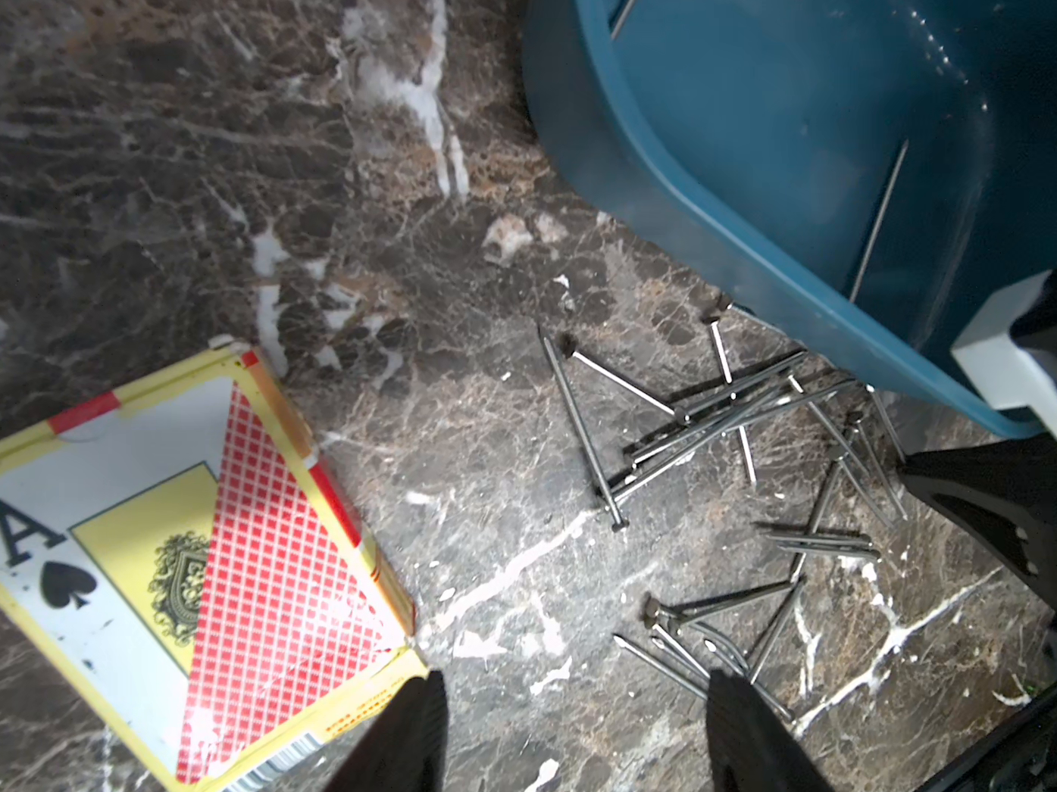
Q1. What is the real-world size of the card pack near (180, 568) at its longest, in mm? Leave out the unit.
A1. 102

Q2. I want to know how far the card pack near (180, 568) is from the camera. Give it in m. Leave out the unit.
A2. 0.123

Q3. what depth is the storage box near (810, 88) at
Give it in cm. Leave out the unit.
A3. 19.9

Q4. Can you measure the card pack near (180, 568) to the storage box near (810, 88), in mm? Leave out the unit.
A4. 253

